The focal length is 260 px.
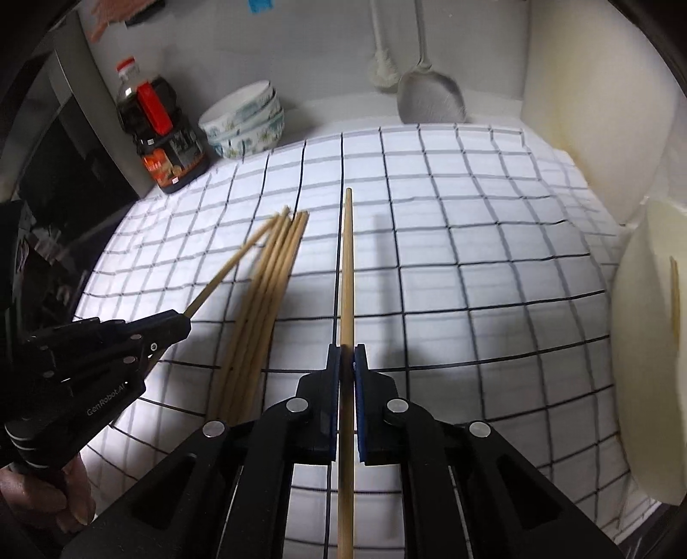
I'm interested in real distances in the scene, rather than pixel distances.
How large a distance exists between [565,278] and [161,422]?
1.152 ft

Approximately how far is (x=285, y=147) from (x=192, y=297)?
0.218 metres

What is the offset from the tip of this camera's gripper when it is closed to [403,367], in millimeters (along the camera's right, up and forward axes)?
(36, -10, 29)

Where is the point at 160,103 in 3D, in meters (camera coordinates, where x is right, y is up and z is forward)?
(-0.261, 0.268, 0.229)

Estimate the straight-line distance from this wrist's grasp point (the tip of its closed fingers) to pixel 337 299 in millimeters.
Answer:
70

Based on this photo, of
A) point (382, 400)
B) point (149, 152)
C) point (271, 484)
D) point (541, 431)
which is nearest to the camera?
point (271, 484)

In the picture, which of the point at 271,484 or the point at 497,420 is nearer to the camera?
the point at 271,484

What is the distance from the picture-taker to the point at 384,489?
0.120m

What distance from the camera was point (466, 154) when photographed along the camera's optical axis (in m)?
0.250

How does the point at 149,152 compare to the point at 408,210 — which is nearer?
the point at 408,210

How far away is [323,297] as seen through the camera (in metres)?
0.195

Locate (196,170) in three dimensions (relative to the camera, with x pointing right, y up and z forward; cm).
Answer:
(-24.0, 19.7, 34.4)

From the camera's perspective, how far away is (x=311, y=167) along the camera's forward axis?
277 millimetres

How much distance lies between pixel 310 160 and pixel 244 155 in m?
0.107

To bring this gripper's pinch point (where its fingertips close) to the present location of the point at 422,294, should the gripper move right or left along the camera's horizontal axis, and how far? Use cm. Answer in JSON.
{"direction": "right", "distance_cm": 5.4}

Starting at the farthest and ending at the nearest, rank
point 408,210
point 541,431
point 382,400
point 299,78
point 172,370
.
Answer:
point 299,78
point 408,210
point 172,370
point 541,431
point 382,400

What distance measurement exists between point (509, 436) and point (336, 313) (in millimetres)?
145

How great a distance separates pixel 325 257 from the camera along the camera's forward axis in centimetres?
21.4

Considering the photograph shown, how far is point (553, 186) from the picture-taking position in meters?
0.216

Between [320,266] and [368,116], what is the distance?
1.004 ft

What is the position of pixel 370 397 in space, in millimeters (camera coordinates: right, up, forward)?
(9, -36, 86)

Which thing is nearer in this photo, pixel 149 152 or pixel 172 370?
pixel 172 370

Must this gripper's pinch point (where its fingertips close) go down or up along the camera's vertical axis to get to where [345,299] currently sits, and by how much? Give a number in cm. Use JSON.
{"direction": "up", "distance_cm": 3.3}

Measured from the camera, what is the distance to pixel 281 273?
0.212 metres

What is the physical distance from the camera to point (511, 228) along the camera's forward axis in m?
0.196

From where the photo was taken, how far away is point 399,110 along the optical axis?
287mm

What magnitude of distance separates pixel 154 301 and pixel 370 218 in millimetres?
239
